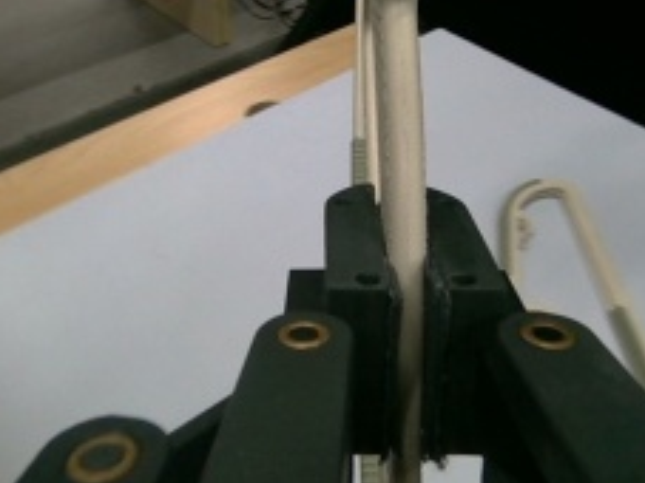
pixel x=291, y=126 depth:
56.9cm.
Euclidean distance pixel x=137, y=367 to pixel x=120, y=78:
146.9cm.
pixel x=348, y=413 distance to camera:
6.2cm.
pixel x=291, y=126 ↔ pixel x=171, y=379 distance:
27.2cm.
